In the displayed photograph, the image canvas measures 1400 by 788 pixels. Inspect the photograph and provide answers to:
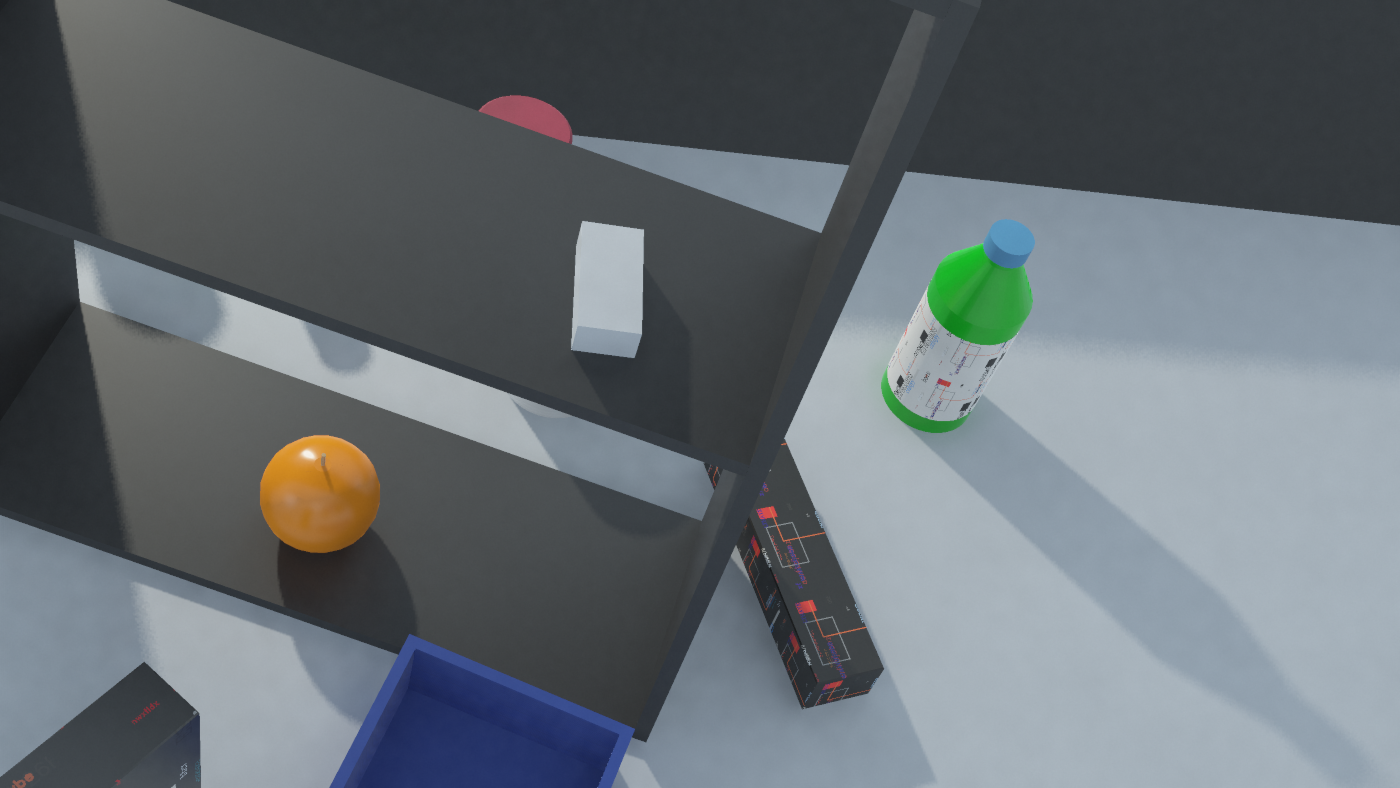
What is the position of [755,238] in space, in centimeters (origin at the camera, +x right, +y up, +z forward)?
(2.8, 8.0, 90.1)

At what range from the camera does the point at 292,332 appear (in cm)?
116.7

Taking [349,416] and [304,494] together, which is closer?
[304,494]

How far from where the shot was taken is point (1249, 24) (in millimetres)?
1414

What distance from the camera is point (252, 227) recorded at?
2.737 ft

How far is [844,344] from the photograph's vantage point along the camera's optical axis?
1266 millimetres

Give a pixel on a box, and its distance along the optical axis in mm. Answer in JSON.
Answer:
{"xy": [804, 591], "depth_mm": 1094}

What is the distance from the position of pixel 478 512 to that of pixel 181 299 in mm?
252

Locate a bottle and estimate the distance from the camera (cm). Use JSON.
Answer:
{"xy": [961, 331], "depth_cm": 114.9}

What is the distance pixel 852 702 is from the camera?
109.6cm

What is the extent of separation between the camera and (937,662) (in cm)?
112.7

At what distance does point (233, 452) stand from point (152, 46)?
296 millimetres

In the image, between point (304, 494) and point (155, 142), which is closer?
point (155, 142)

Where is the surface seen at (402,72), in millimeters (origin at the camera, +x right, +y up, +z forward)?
(-237, 256, 1401)

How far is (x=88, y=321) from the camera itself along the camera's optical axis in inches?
44.34

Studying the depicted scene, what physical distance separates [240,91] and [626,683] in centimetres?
41.5

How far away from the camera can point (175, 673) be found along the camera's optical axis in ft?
3.317

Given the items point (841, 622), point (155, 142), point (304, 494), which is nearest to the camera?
point (155, 142)

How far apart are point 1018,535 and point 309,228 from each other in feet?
1.865
